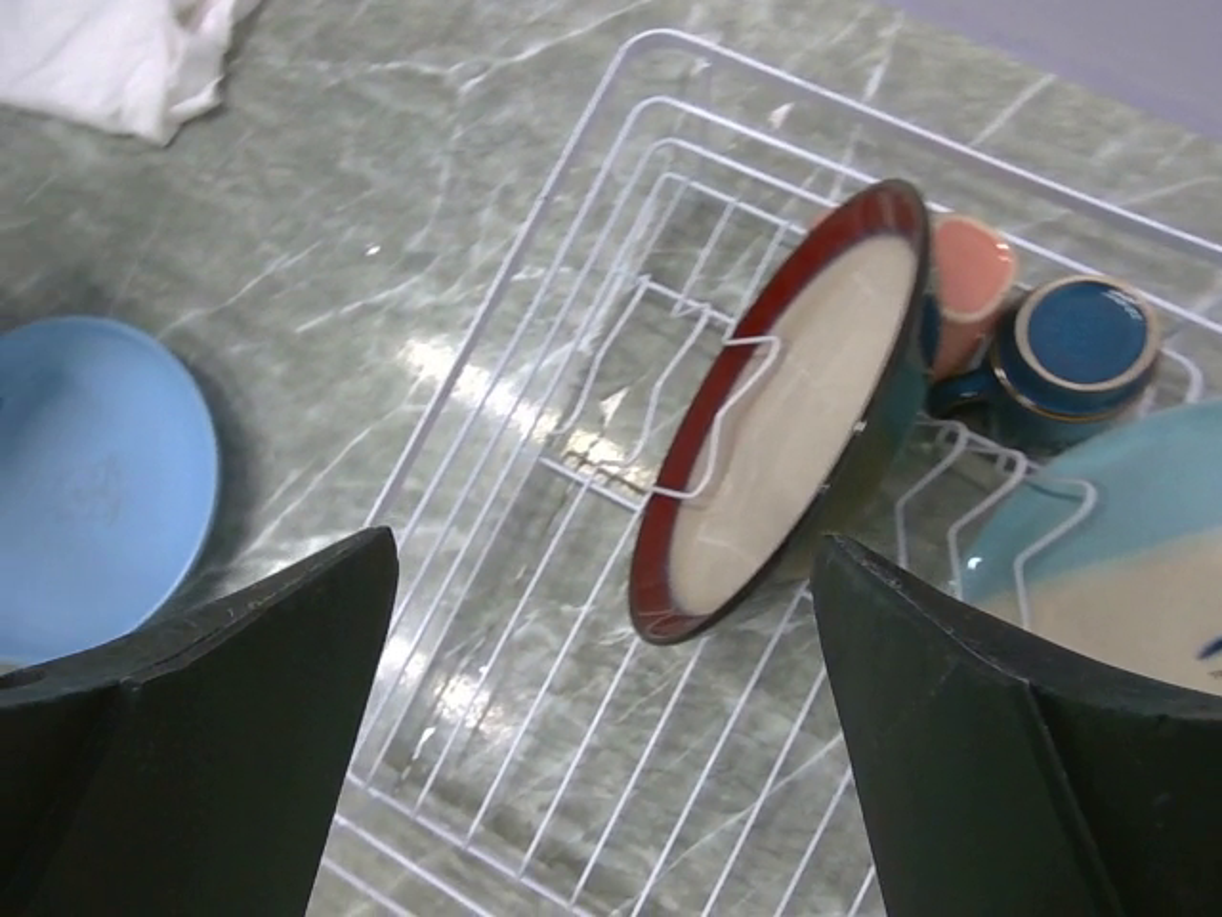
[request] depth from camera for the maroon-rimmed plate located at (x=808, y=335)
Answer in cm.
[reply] Roughly 33.3 centimetres from the viewpoint.
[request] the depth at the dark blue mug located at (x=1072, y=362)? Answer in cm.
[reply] It's roughly 29.8 centimetres from the lens.
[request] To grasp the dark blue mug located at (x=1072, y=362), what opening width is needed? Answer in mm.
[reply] Maybe 61 millimetres.
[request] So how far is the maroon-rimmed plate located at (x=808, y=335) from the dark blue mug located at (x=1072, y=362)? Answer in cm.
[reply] Roughly 10.5 centimetres in a straight line.
